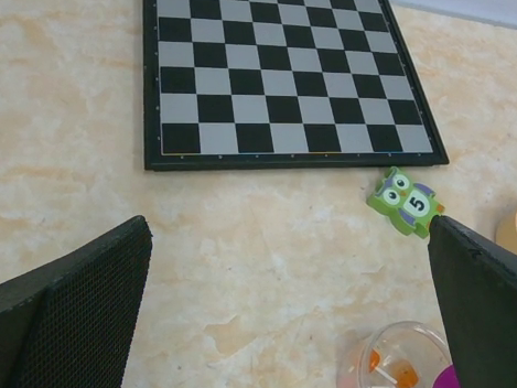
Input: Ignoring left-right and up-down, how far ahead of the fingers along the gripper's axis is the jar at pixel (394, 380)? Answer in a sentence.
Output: In the pointing direction, the distance still to close between the jaws and the jar at pixel (394, 380) is 3.6 cm.
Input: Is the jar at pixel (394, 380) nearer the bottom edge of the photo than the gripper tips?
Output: Yes.
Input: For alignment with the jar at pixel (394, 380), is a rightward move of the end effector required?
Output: yes
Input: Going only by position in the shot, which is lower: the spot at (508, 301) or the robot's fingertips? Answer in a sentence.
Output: In the shot, the spot at (508, 301) appears lower than the robot's fingertips.
